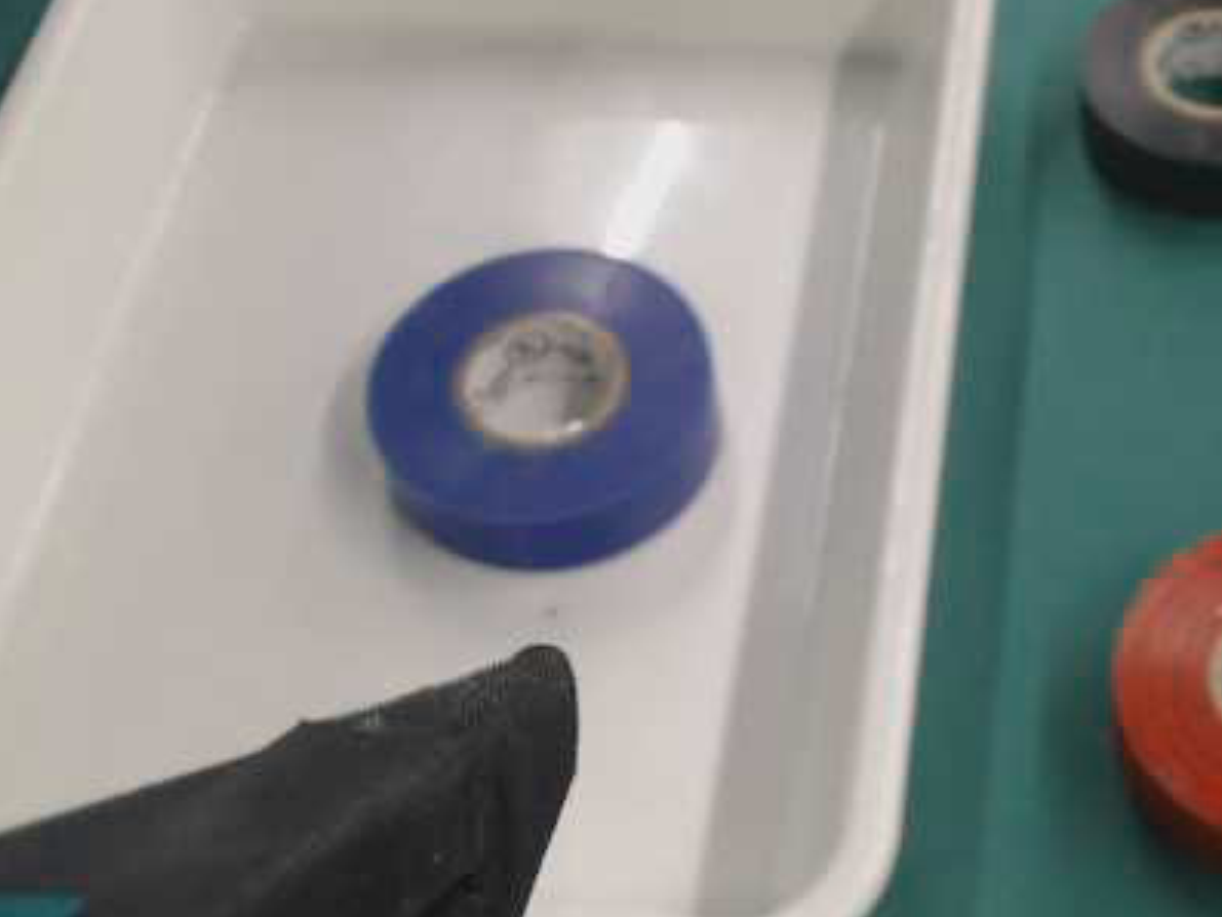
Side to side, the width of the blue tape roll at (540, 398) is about 7.3 centimetres.
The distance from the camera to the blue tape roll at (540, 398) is 42.8 centimetres.
